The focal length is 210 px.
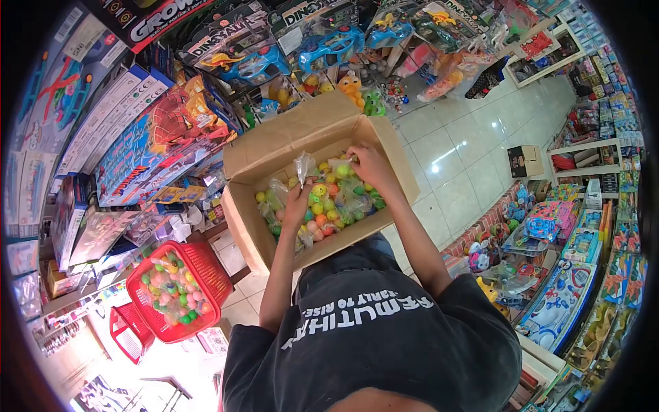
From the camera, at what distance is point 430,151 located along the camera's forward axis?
144.5 centimetres

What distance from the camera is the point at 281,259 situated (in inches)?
17.70

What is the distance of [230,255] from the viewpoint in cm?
142.3

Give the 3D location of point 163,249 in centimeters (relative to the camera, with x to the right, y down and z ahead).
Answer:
(-51.2, 12.9, 48.9)

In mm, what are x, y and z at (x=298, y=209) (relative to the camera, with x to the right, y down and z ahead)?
(-74, 7, 479)

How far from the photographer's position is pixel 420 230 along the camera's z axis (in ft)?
1.37

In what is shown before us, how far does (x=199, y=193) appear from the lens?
785 millimetres

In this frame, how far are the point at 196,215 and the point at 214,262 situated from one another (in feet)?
2.43

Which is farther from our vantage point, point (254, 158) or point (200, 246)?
point (200, 246)

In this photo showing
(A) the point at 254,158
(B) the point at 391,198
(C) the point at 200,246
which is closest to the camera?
(B) the point at 391,198

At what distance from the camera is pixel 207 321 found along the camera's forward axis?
1.933ft

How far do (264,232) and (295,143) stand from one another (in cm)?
28.3

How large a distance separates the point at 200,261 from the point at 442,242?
5.230ft

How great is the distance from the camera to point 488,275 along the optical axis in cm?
92.9

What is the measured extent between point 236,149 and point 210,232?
0.44 m

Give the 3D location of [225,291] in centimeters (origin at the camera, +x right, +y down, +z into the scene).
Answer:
(-37.4, 30.1, 64.7)

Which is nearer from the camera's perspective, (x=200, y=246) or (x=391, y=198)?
(x=391, y=198)

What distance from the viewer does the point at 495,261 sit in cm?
147.0

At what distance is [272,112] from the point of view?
66.3 centimetres

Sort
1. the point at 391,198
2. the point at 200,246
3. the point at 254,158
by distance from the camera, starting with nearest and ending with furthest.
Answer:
the point at 391,198 < the point at 254,158 < the point at 200,246

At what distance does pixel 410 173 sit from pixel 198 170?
758 millimetres

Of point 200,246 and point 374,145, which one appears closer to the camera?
point 374,145

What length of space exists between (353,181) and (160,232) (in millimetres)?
1435
